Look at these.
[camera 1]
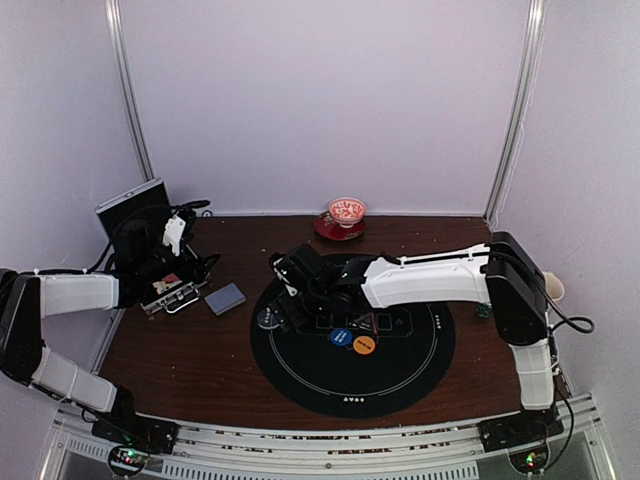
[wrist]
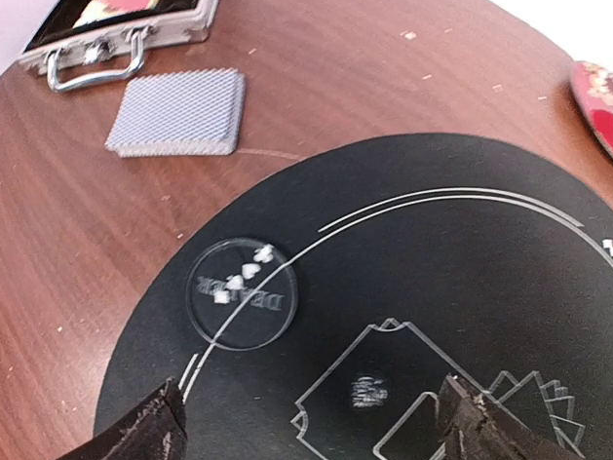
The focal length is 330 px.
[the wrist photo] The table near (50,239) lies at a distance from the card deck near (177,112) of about five inches.
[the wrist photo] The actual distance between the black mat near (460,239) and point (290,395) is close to five inches.
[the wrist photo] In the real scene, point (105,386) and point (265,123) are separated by eight inches, point to point.
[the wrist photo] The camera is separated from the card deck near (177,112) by eight inches.
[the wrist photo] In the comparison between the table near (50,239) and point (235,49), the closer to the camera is the table near (50,239).
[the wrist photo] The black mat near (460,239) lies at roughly seven inches from the camera.
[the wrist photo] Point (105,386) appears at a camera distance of six inches.
